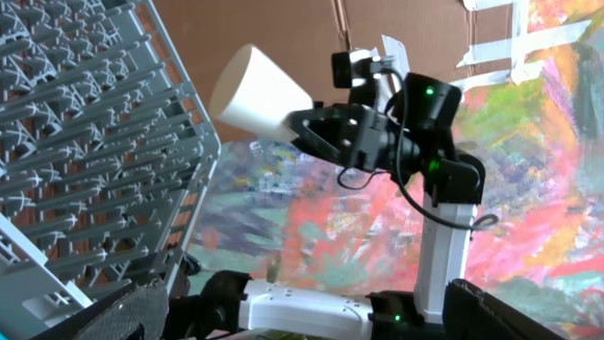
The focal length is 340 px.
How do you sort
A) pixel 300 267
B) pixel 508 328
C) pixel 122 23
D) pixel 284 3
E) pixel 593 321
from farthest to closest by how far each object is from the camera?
1. pixel 593 321
2. pixel 300 267
3. pixel 284 3
4. pixel 122 23
5. pixel 508 328

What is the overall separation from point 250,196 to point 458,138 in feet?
2.18

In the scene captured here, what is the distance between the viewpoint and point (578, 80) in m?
0.90

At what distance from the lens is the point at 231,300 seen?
471 mm

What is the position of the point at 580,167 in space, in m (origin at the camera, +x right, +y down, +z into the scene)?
(0.894, -0.008, 1.063)

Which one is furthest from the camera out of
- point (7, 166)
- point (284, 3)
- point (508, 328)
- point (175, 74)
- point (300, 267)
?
point (300, 267)

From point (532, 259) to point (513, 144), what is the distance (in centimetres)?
57.0

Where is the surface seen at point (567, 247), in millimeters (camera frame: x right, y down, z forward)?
(1013, 297, 1266)

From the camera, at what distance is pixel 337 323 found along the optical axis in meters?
0.47

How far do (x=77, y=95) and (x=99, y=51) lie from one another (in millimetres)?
122

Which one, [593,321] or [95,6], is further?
[593,321]

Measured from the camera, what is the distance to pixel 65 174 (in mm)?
441

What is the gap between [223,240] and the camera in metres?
1.20

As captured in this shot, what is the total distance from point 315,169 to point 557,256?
1.04 metres

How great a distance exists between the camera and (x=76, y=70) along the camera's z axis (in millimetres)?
473

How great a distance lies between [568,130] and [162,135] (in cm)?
111.5

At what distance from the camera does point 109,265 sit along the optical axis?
0.46 meters

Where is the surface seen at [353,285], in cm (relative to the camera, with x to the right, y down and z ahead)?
(20.3, 45.3, 132.6)

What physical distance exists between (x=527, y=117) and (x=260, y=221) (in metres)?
0.88

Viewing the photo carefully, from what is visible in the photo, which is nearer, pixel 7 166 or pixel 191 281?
pixel 7 166

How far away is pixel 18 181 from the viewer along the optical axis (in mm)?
340

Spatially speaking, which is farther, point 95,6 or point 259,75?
point 95,6

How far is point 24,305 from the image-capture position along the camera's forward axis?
0.32 meters
